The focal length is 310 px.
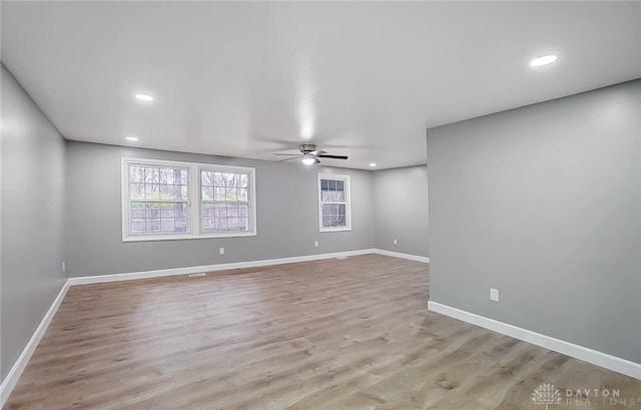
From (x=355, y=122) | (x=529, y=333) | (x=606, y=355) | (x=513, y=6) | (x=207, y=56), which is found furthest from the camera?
(x=355, y=122)

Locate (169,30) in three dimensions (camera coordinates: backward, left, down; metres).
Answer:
(-1.86, 0.90, -1.04)

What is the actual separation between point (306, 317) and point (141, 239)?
3723mm

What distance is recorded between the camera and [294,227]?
7574mm

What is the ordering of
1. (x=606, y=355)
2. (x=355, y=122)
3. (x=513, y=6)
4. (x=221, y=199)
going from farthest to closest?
(x=221, y=199) → (x=355, y=122) → (x=606, y=355) → (x=513, y=6)

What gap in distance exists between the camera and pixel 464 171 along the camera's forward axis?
365cm

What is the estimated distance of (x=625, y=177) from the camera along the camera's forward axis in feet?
8.24

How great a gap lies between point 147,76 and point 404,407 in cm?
311

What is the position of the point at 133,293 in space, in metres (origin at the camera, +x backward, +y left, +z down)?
(-4.71, 2.83, 1.33)

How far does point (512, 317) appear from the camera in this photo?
3225mm

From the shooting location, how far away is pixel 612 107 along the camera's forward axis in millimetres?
2580

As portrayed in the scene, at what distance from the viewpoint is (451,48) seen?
81.8 inches

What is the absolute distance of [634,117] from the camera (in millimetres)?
2463

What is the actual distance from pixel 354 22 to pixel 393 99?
1429 millimetres

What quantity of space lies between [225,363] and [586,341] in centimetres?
312

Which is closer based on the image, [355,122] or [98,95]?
[98,95]

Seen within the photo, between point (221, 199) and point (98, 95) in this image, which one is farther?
point (221, 199)

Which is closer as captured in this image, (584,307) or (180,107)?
(584,307)

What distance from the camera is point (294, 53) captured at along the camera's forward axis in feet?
7.02

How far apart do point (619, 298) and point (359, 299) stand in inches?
108

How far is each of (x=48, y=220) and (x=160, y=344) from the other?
2123 millimetres

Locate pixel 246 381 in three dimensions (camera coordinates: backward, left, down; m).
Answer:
(-2.34, 0.55, 1.33)

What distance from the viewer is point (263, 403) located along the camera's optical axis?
207 centimetres
